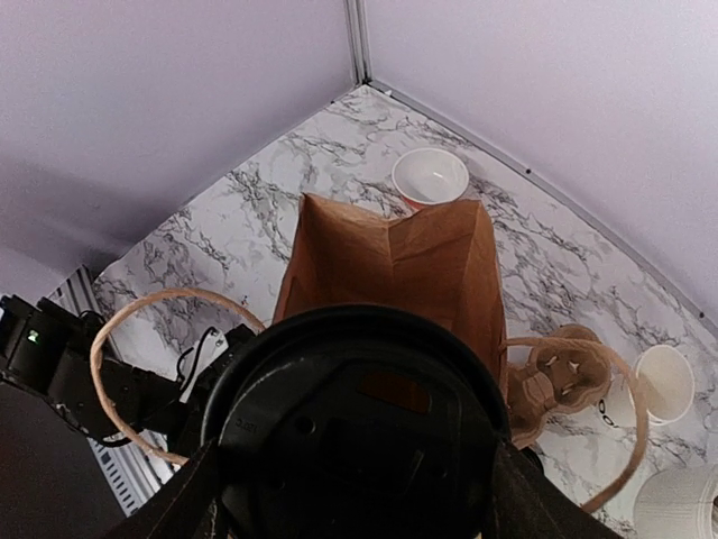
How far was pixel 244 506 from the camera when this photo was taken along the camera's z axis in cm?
7.7

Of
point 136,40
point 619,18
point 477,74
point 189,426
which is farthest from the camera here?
point 477,74

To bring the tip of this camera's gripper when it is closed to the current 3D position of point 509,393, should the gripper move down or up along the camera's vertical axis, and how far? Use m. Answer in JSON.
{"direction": "down", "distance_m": 0.101}

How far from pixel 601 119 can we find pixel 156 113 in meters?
0.711

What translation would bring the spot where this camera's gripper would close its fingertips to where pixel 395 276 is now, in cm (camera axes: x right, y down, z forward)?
(3.3, -4.4, 19.8)

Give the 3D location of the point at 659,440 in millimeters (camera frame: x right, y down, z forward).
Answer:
(429, 241, 378)

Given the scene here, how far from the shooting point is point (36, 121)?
0.423 meters

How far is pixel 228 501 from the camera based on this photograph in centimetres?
7.8

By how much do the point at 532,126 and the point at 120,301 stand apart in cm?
76.1

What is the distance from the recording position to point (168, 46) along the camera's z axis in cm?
50.9

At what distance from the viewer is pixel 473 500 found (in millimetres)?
77

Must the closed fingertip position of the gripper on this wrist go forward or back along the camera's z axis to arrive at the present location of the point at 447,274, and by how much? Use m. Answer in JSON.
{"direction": "forward", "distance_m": 0.201}

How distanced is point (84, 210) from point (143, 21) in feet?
1.120

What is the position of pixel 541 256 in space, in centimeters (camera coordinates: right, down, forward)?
(29.1, -1.5, 54.0)

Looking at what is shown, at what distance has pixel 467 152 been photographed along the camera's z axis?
2.164 feet

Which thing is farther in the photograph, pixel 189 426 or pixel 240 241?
pixel 240 241

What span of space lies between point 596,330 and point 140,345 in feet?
2.253

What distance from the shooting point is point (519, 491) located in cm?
6.4

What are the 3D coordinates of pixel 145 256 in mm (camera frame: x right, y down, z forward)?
(-366, -18, 628)

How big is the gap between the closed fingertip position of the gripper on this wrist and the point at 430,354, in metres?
0.035

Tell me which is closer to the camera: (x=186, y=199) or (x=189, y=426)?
(x=189, y=426)

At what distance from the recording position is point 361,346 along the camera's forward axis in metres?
0.091

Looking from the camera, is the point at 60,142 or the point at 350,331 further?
the point at 60,142

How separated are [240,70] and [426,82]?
1.187 feet

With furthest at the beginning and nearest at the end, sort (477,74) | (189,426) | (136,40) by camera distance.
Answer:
1. (477,74)
2. (136,40)
3. (189,426)

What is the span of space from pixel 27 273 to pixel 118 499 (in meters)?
0.441

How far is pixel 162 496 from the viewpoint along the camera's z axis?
0.201ft
